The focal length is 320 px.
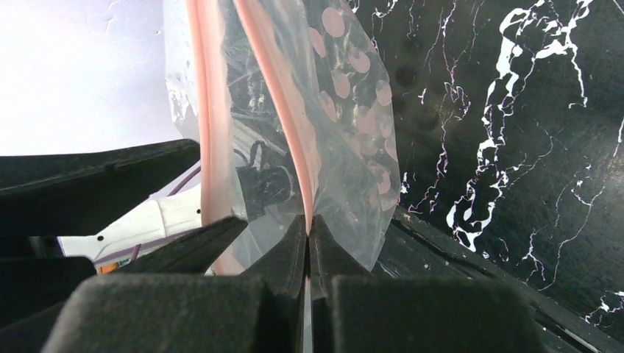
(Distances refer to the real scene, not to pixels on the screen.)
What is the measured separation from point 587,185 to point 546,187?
1.04 inches

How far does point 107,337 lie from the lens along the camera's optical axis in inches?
1.18

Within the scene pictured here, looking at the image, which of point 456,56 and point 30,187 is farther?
point 456,56

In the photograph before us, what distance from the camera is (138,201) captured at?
0.497 ft

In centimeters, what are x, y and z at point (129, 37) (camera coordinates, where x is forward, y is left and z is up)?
(59.3, 34.3, 26.8)

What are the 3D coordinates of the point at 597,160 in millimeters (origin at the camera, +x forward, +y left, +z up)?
(226, -204, 14)

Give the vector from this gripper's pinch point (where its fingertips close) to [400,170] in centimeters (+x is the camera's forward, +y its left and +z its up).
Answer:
(22.3, -10.5, 3.0)

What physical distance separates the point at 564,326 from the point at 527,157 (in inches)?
5.81

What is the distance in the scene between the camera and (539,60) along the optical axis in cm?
24.0

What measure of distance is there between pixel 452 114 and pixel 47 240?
1.035 ft

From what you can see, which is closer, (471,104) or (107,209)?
(107,209)

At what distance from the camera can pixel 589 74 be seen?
0.219 metres

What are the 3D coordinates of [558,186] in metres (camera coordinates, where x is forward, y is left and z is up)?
(0.247, -0.193, -0.005)

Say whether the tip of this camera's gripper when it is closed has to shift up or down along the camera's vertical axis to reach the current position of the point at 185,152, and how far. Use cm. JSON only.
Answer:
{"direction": "up", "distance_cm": 3.1}

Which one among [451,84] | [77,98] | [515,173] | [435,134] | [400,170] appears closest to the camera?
[515,173]

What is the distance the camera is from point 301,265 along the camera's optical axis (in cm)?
8.9

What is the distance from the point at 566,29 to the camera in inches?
8.81

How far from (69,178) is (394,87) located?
31.5 cm

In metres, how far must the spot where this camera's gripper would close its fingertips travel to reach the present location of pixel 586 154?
0.220

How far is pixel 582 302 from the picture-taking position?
0.826ft

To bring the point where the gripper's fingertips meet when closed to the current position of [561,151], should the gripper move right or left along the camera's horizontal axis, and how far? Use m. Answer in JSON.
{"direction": "right", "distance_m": 0.192}

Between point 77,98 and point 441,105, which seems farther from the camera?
point 77,98

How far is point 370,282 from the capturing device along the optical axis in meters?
0.034

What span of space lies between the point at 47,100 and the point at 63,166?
599mm

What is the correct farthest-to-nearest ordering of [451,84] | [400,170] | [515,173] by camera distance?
1. [400,170]
2. [451,84]
3. [515,173]

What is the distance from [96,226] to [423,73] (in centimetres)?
30.4

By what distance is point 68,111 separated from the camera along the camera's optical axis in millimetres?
587
